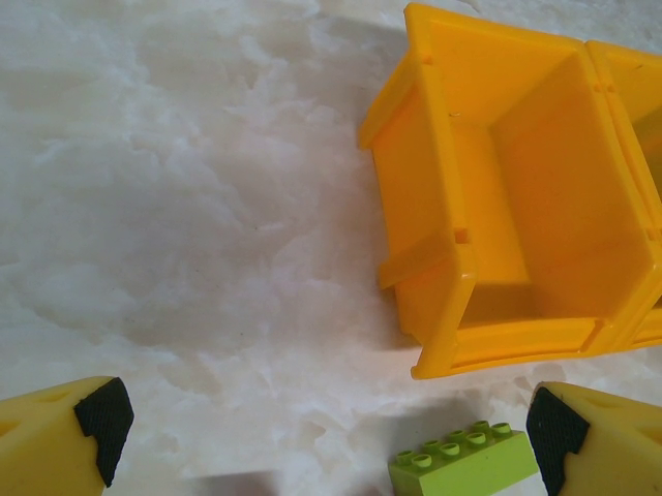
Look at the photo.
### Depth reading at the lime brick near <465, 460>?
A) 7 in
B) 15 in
A

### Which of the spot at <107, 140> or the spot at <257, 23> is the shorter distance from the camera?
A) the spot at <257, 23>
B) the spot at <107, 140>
B

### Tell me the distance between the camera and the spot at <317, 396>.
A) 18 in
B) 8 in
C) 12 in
B

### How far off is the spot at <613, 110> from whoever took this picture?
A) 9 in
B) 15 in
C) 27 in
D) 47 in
A

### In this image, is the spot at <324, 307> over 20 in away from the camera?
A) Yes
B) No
B

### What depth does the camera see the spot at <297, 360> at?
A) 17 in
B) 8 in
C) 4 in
B

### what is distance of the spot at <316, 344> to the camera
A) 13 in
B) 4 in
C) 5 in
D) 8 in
D

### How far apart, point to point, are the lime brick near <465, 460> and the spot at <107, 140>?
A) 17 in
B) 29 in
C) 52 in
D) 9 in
D

